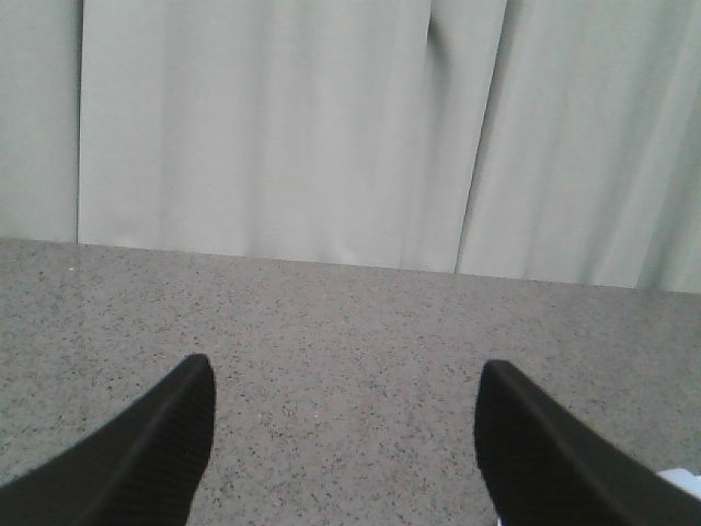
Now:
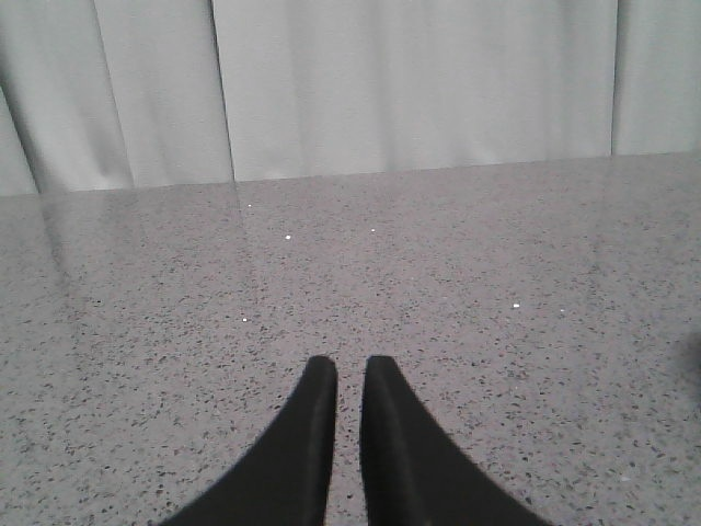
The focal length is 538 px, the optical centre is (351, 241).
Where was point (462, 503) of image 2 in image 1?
on the gripper
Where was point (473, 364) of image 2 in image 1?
out of view
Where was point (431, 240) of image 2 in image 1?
[272, 371]
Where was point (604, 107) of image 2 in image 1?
[454, 231]
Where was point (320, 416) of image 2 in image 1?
on the gripper
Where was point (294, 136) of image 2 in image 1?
[153, 207]
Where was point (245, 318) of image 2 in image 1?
hidden
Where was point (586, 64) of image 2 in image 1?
[444, 191]
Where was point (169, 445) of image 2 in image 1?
out of view
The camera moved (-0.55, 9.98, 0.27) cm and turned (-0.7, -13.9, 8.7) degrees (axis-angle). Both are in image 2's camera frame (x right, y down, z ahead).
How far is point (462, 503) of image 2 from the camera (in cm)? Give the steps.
In image 1: it moves with the camera, so can't triangulate
Depth by eye ≈ 6.6 cm
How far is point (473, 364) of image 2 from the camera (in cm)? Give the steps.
In image 1: out of view, so can't triangulate
Depth by eye ≈ 27.7 cm
